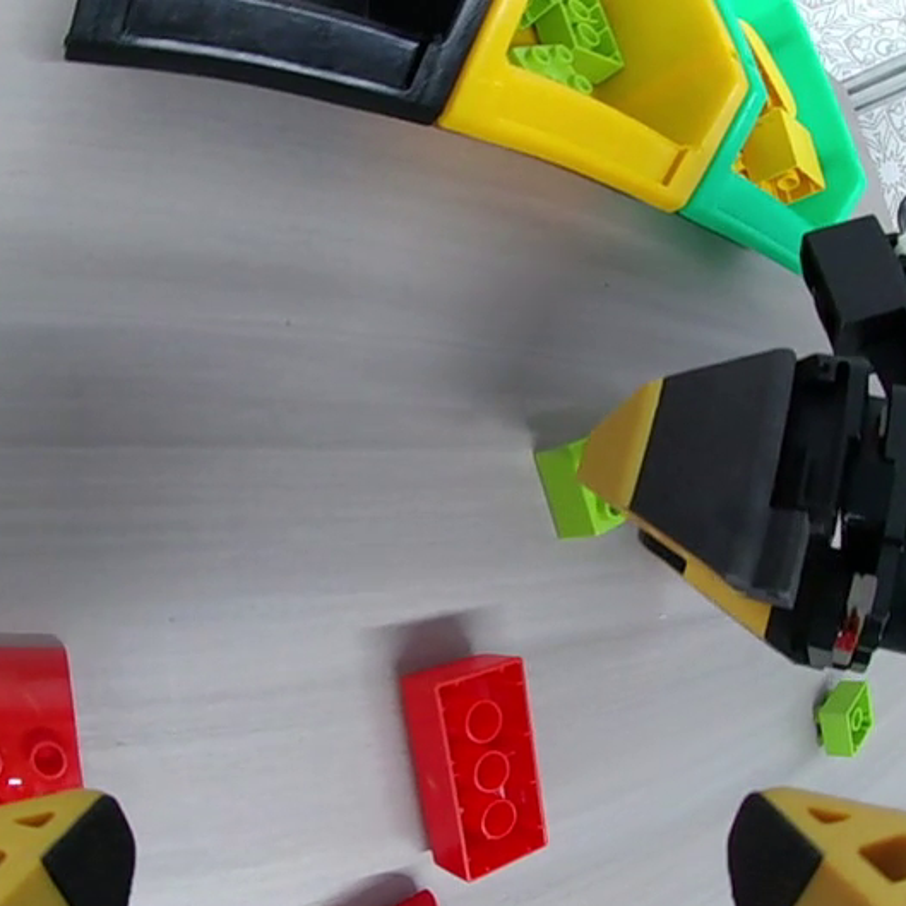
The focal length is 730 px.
Which of the two gets the larger horizontal pixel coordinate, the red lego seen at (468, 721) or the green lego seen at (845, 718)?
Answer:
the green lego
Compared with the green lego seen at (845, 718), does the red lego seen at (468, 721) need the focus ring turned more toward infinity?
Answer:
no
If I crop a thin strip at a time from the left side, which of the green lego seen at (845, 718) or the red lego seen at (468, 721) stays in the picture longer?
Answer:
the green lego
Would the yellow bin seen at (644, 136) be left of centre in a horizontally flipped copy of this image?
Answer:
yes
If the two objects were actually the same size, which would look bigger in the image, the green lego seen at (845, 718) or the red lego seen at (468, 721)?
Answer:
the red lego
